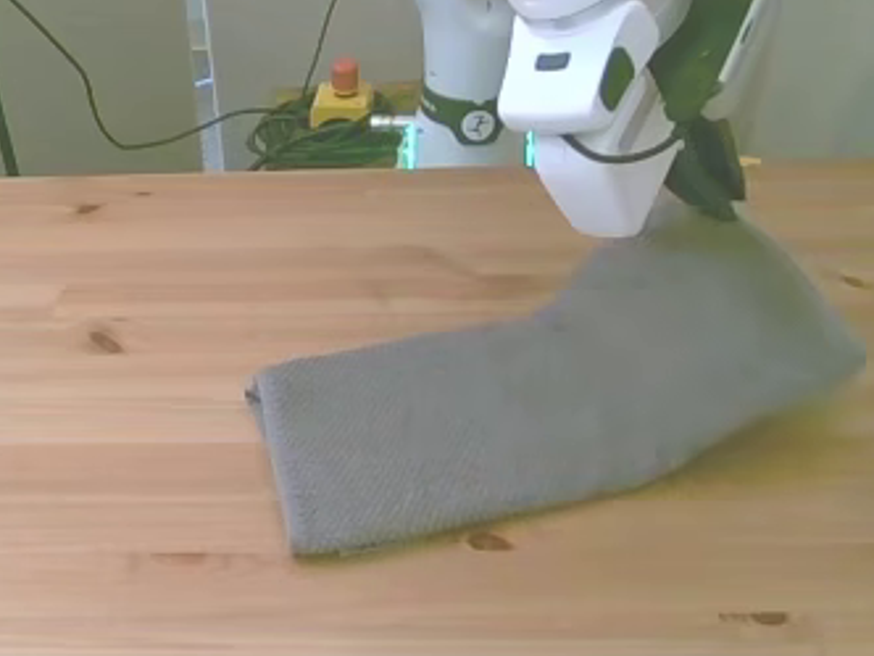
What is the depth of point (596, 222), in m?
0.585
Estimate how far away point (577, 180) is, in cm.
56.5
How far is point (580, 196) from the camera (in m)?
0.574
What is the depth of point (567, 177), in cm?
56.9
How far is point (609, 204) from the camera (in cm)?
56.5
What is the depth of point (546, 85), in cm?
55.3
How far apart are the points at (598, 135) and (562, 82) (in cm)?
3.4
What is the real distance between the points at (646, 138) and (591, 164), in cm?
5.3
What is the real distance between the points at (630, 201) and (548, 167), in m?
0.050
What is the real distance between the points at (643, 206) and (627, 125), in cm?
4.8
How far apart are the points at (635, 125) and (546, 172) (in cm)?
5.7
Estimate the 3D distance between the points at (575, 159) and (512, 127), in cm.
3.9
